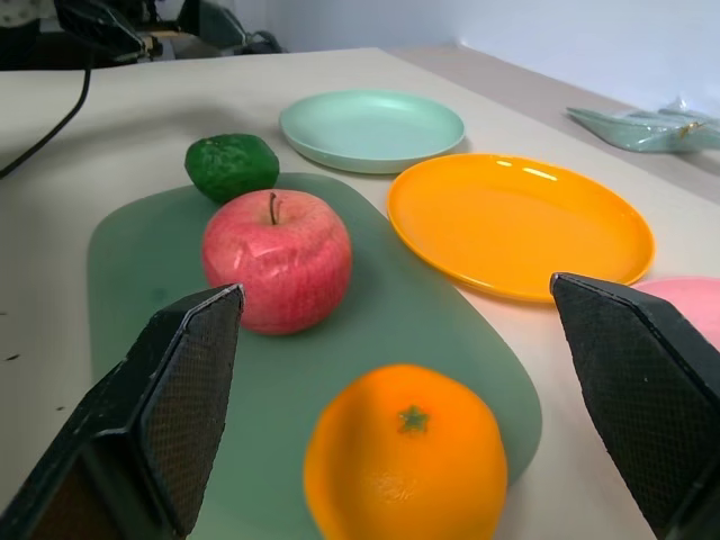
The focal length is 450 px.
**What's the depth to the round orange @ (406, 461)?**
About 0.143 m.

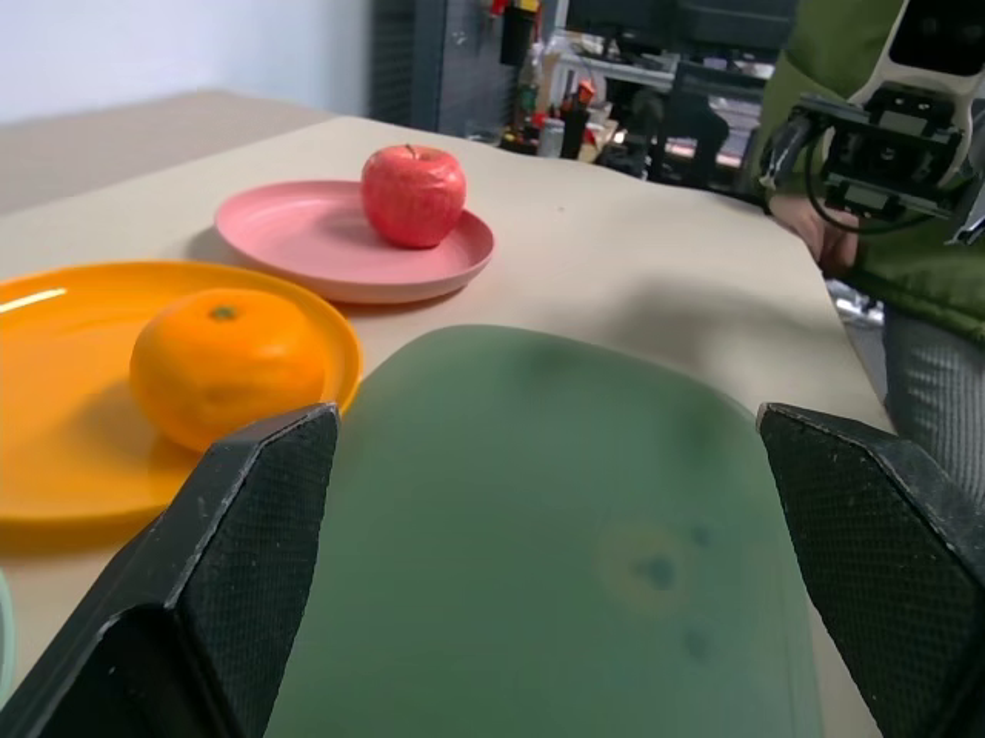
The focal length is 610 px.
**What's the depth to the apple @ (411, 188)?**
About 0.430 m.

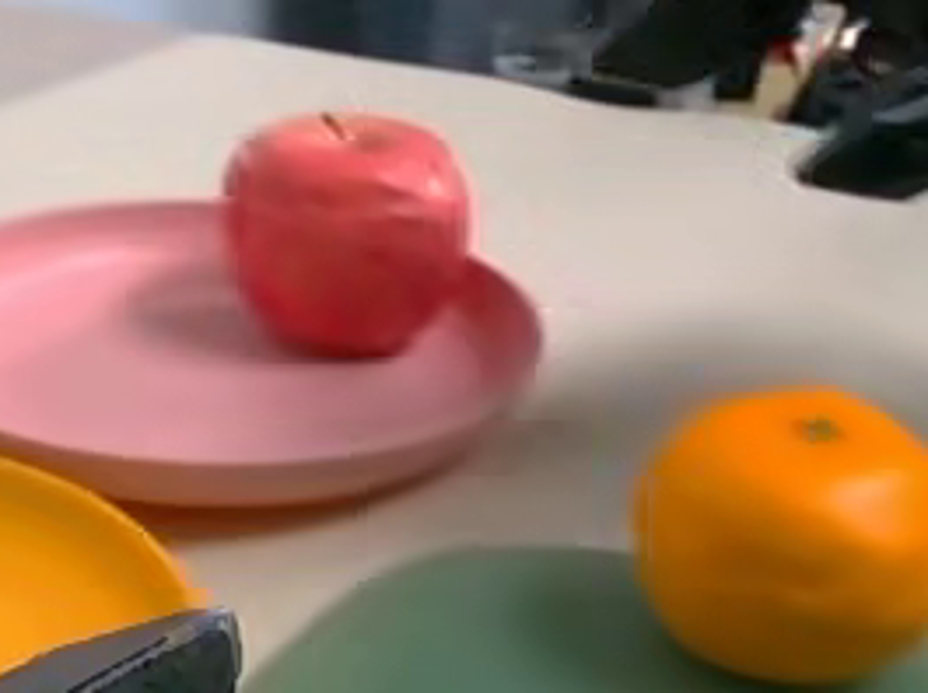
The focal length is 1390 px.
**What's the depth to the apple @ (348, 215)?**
About 0.415 m.

